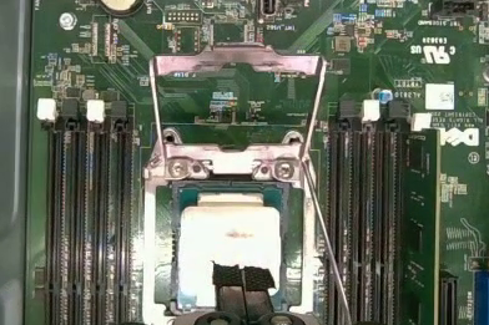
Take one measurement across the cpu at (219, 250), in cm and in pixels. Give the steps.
True size: about 4.5 cm
Edges: (177, 250), (281, 250)
Apparent size = 281 - 177 = 104 px
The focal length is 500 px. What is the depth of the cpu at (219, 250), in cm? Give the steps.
Depth = focal length * true size / apparent size = 500 * 4.5 / 104 = 21.6 cm
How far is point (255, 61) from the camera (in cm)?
16.8
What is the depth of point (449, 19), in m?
0.225
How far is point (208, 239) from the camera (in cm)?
21.3
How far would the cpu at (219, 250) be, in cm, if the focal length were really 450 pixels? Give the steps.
Depth = focal length * true size / apparent size = 450 * 4.5 / 104 = 19.5 cm
